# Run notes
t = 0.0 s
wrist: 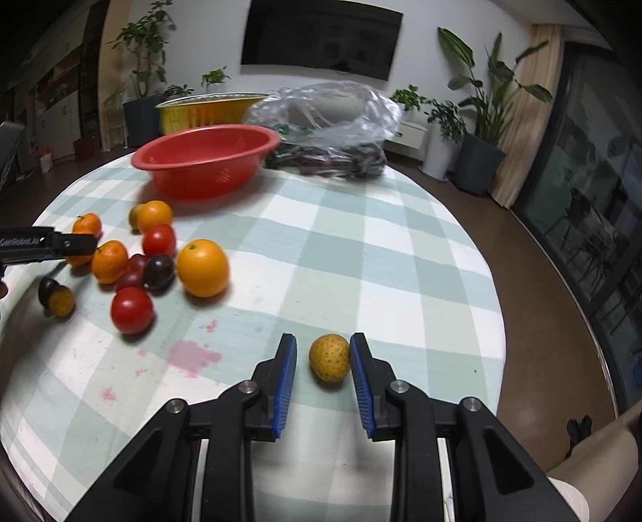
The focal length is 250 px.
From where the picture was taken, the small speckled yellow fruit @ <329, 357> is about 12 centimeters away.
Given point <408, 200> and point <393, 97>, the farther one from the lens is point <393, 97>.
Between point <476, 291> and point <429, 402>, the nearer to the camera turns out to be point <429, 402>.
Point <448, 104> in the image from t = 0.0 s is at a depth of 155 centimeters.
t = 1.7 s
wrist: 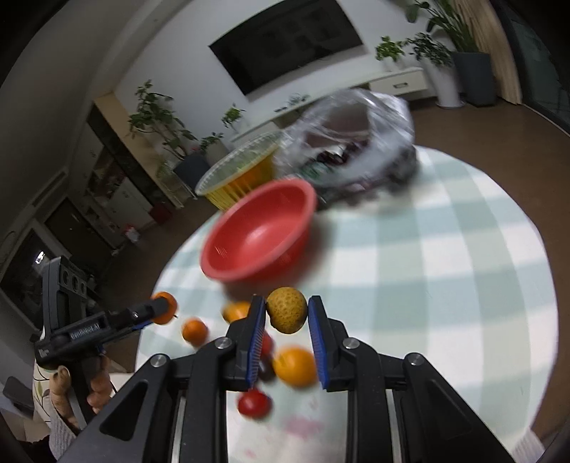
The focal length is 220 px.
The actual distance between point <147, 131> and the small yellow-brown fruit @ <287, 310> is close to 301 centimeters.
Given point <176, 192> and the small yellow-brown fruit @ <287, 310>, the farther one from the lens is point <176, 192>.
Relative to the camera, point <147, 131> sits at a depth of 207 centimeters.
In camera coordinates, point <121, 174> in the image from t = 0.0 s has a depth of 29 centimeters.
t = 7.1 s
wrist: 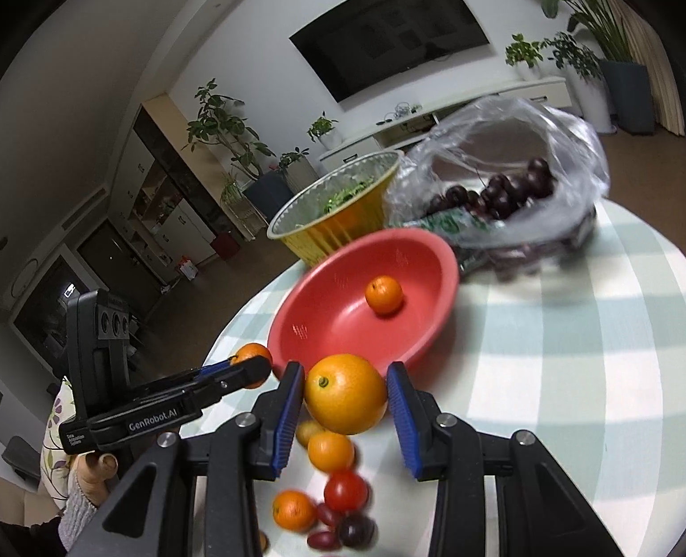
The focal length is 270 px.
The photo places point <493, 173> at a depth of 30 centimeters.
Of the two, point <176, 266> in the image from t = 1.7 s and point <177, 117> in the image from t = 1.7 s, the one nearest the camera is point <176, 266> in the image from t = 1.7 s.
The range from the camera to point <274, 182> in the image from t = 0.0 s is 30 centimeters.
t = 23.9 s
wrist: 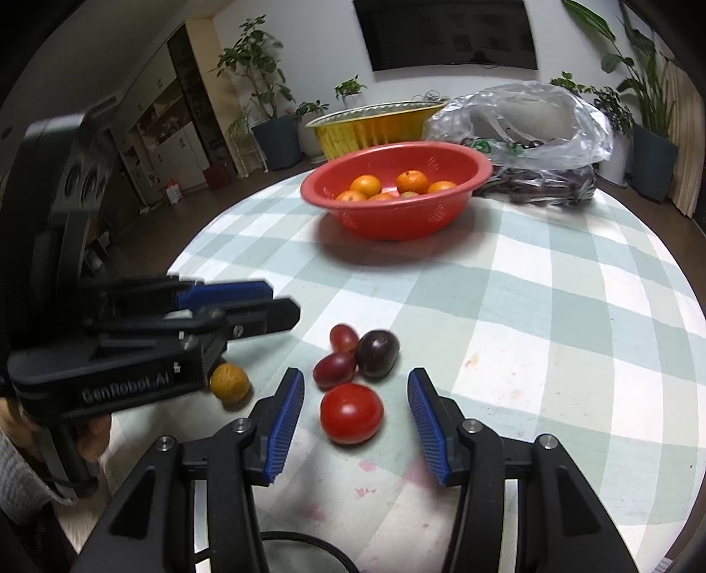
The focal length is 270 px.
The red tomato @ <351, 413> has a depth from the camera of 12 centimeters.
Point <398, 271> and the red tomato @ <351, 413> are 13 centimeters apart.
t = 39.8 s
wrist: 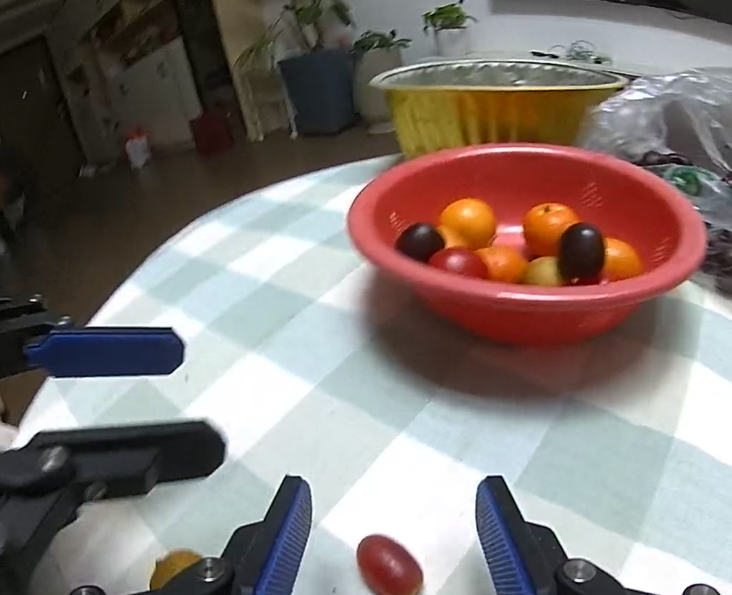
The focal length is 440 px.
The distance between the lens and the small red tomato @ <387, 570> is 12 centimeters.
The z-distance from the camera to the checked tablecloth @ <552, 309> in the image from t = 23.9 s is 16 centimeters.
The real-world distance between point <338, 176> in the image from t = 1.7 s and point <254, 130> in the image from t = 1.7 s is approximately 205 centimeters.
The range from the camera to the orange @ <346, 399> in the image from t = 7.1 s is 10 centimeters.
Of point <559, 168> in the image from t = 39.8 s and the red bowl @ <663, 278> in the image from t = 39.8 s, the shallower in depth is the red bowl @ <663, 278> in the image from t = 39.8 s.
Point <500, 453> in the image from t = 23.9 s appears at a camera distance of 6 centimeters.
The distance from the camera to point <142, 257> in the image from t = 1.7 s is 252 centimeters.
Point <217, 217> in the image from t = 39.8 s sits 45 centimeters from the camera.
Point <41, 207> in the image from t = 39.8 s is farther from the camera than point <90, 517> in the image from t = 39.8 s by 349 centimeters.
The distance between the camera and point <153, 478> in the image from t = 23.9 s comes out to 5 centimeters.
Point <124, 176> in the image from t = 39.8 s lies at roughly 344 centimeters from the camera.
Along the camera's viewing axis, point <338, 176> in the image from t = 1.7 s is 27 centimeters out.
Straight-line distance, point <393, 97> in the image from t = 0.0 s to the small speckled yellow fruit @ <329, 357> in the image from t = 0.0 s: 224 centimeters.
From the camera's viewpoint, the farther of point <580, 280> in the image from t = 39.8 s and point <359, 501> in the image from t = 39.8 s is point <580, 280> in the image from t = 39.8 s.
